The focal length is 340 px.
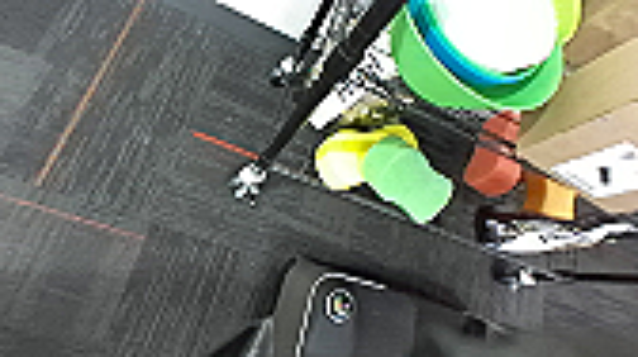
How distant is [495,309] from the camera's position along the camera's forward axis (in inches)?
40.67

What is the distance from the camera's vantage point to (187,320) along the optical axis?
0.742 meters

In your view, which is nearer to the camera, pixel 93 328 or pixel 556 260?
pixel 93 328

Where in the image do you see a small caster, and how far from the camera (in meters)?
(248,180), 0.792 meters

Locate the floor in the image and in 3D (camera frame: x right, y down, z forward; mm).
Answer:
(104, 237), at (-449, 106, 723)

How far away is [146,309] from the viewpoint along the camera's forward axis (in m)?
0.720

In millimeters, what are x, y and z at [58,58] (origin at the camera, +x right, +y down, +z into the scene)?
(-579, -292, 764)

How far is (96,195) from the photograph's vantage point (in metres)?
0.736

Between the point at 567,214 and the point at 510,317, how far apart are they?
0.360 m

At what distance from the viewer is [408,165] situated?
0.628 metres

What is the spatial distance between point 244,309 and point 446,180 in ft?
1.749

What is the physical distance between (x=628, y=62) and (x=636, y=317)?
4.240ft

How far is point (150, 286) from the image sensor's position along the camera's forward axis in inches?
28.83

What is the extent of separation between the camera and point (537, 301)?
107.6 centimetres

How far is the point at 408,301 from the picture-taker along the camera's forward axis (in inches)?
26.38

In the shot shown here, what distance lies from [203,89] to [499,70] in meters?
0.724

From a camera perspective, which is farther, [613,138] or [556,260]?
[556,260]

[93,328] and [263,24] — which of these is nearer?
[93,328]

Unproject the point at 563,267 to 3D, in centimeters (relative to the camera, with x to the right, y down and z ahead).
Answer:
(80.6, 25.9, 109.4)
